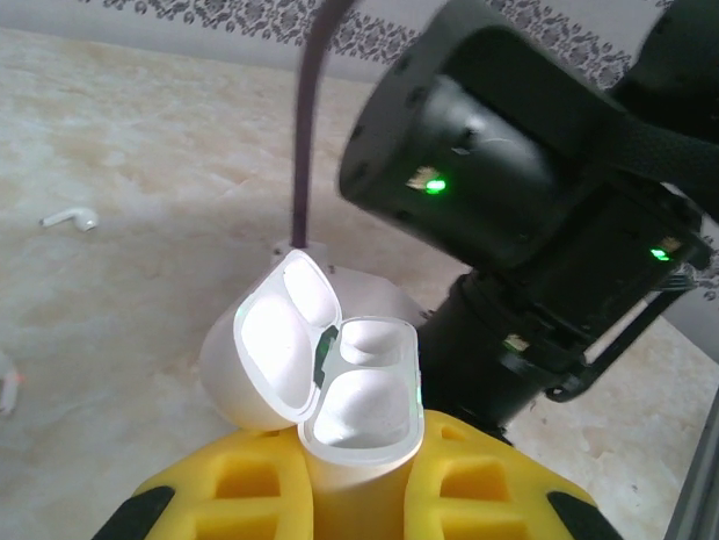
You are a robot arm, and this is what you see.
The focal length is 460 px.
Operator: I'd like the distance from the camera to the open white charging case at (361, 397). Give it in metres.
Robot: 0.087 m.
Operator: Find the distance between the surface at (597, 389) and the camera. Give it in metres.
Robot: 0.445 m.
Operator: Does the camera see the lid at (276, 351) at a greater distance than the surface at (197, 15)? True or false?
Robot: False.
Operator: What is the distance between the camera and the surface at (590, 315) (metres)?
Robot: 0.163 m.
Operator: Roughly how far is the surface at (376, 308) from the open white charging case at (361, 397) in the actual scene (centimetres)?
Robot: 11.9 cm.
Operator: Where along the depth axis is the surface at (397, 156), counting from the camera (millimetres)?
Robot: 125 mm.
